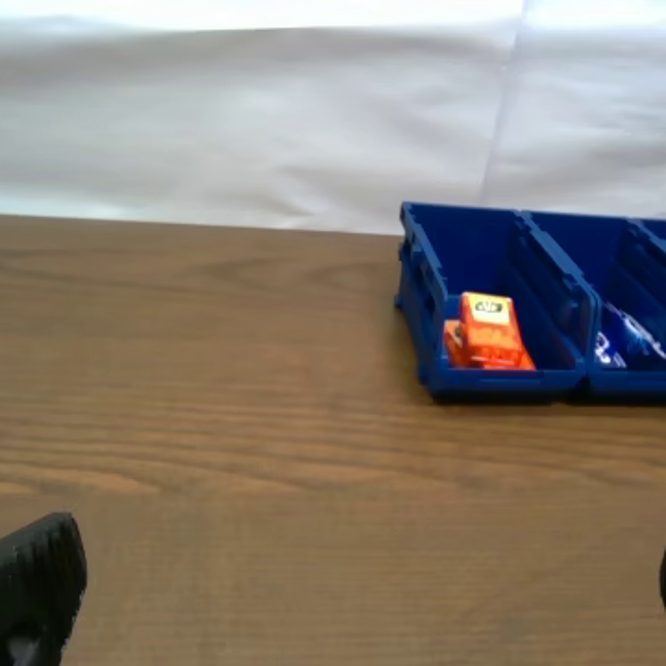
### What's the orange candy's width? I need it in m. Reply in plain English.
Side to side, the width of the orange candy is about 0.050 metres.

### What's the z-distance of the tray from the camera? I need it in m. Reply in plain English.
The camera is separated from the tray by 0.426 metres.

